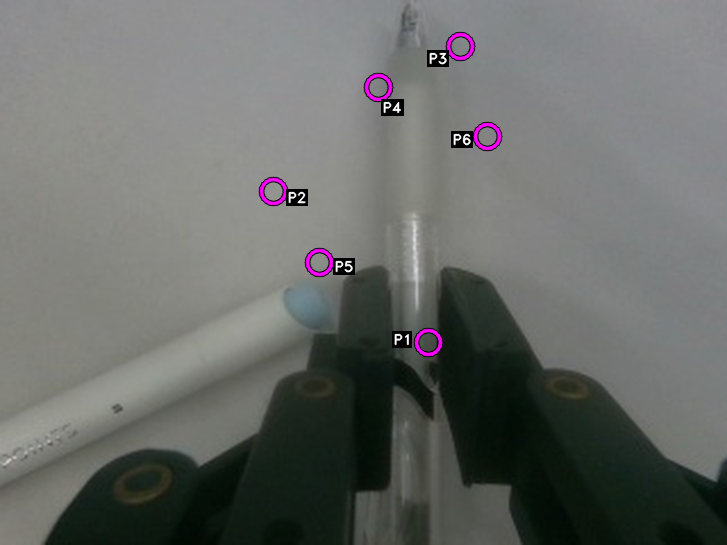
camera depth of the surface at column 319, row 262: 4.8 inches.
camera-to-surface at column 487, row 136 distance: 4.9 inches.
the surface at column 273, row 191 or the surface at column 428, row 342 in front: The surface at column 428, row 342.
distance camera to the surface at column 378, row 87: 5.0 inches.
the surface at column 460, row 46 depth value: 5.1 inches.
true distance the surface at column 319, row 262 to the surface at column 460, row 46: 2.7 inches.
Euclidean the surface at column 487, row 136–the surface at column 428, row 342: 2.5 inches.
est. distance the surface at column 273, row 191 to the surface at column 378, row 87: 1.5 inches.
